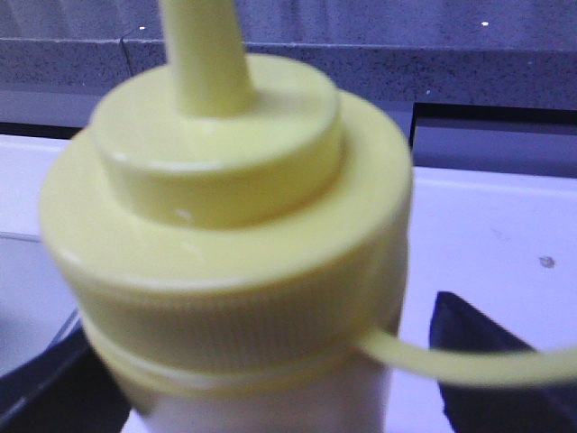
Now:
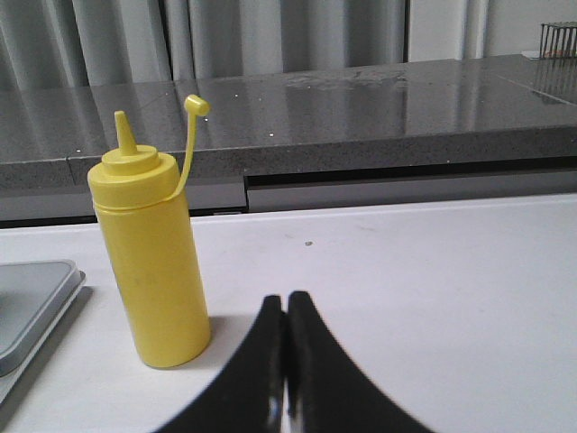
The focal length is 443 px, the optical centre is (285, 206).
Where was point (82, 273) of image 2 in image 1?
hidden
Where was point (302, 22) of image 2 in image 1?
out of view
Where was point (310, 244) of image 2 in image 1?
[551, 263]
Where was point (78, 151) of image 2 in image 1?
[142, 28]
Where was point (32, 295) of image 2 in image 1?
[18, 332]
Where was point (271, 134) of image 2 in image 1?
[482, 23]
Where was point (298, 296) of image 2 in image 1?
on the gripper
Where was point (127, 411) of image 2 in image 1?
out of view
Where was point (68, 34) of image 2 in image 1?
out of view
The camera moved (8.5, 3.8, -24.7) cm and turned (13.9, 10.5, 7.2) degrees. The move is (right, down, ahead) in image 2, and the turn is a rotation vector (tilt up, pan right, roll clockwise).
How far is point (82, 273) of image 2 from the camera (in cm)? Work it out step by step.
In image 1: hidden, so can't triangulate
Depth by eye ≈ 46.2 cm
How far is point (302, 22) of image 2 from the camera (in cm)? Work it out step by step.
In image 1: out of view, so can't triangulate
Depth by eye ≈ 112.6 cm
